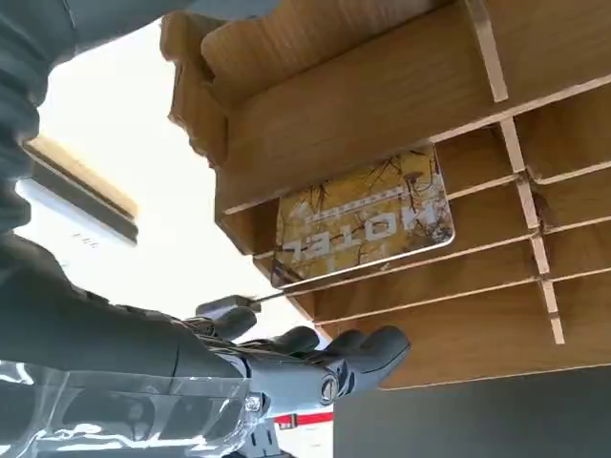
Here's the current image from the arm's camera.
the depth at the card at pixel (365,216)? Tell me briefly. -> About 12.1 cm from the camera.
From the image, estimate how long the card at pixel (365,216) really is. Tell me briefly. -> Around 5.3 cm, longest side.
